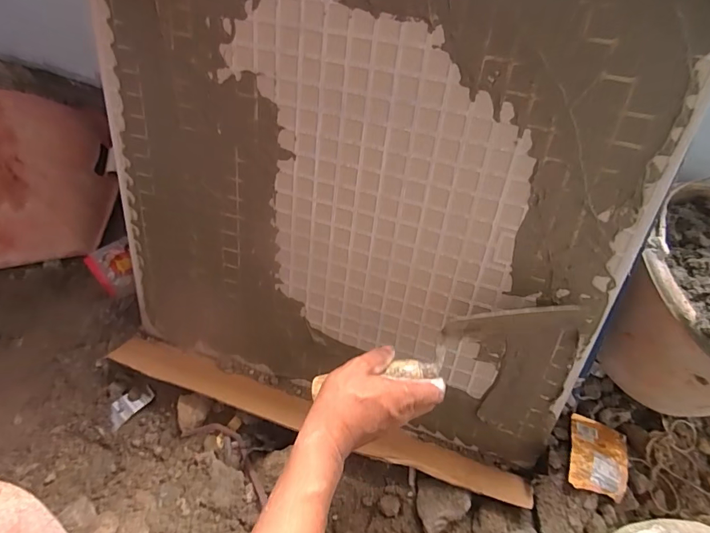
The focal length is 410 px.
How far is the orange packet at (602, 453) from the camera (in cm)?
50.1
